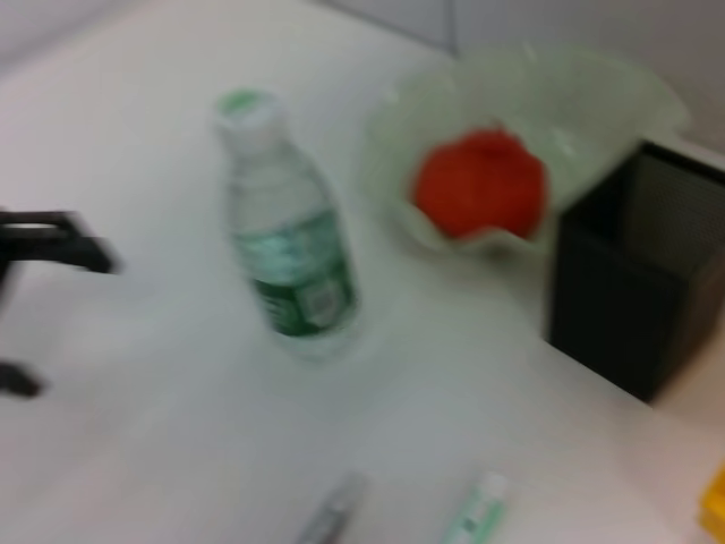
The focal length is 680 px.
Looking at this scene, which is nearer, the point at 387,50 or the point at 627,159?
the point at 627,159

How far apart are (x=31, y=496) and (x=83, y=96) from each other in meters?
0.423

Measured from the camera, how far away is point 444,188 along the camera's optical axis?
0.433 m

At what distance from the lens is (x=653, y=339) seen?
0.330m

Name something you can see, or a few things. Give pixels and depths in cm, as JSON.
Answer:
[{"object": "bottle", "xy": [289, 243], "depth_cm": 35.1}]

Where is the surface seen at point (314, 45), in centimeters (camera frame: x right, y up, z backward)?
(-5.5, 22.3, -67.4)

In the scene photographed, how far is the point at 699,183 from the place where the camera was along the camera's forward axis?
33.8 centimetres

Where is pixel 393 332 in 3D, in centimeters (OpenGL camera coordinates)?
(1.5, -3.7, -42.7)

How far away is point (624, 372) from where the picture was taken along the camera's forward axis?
0.365 metres

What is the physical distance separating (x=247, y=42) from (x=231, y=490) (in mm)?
480

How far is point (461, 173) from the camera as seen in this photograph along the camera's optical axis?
0.431 meters

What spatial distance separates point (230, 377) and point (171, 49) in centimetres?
42.9

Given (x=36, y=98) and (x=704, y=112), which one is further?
(x=36, y=98)

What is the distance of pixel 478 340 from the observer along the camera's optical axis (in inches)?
16.26

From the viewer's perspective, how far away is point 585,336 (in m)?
0.370

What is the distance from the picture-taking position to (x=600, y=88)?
48.7cm

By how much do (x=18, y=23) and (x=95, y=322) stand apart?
1.508 feet

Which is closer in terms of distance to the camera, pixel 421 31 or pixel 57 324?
pixel 57 324
